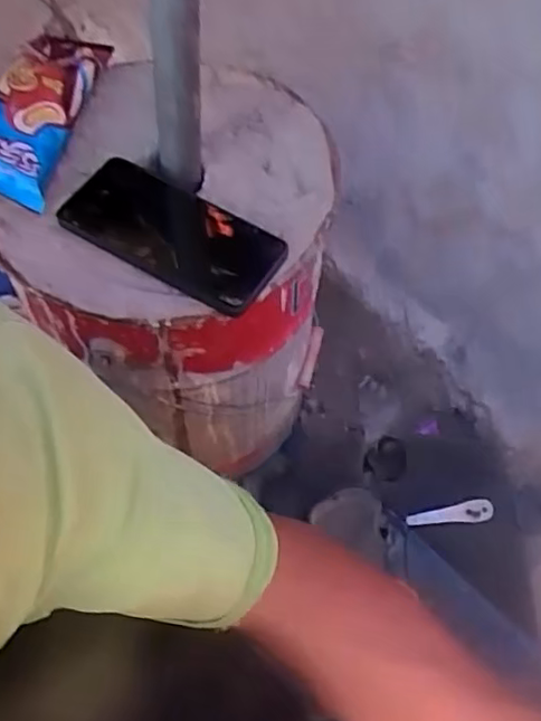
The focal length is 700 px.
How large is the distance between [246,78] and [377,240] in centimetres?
28.7

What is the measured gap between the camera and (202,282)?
52.3cm

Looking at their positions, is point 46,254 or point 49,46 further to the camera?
point 49,46

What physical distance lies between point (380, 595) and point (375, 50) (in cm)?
91.6

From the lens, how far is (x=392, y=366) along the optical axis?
0.873 metres

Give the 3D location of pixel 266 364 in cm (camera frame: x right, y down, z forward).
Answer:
(-0.3, 0.5, 62.7)

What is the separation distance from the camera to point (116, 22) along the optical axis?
0.999 metres

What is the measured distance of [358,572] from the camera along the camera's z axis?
0.421 m

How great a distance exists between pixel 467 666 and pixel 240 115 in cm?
49.3

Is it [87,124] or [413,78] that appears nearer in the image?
[87,124]

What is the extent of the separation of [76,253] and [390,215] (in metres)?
0.495

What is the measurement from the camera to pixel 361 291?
2.895ft

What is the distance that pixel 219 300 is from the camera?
511mm

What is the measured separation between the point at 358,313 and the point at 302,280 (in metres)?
0.315

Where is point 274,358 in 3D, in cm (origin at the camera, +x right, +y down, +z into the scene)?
(0.4, -0.1, 62.8)

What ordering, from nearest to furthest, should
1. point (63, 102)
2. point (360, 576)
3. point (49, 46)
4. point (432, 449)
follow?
1. point (360, 576)
2. point (63, 102)
3. point (49, 46)
4. point (432, 449)

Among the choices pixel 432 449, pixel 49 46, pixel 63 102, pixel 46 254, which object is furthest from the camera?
pixel 432 449

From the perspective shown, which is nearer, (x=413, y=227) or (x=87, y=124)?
(x=87, y=124)

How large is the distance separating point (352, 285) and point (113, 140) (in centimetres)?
37.1

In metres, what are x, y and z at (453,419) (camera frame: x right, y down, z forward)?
(0.226, 0.074, 0.852)

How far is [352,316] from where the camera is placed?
888 millimetres

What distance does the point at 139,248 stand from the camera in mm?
541

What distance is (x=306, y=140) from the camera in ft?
2.039
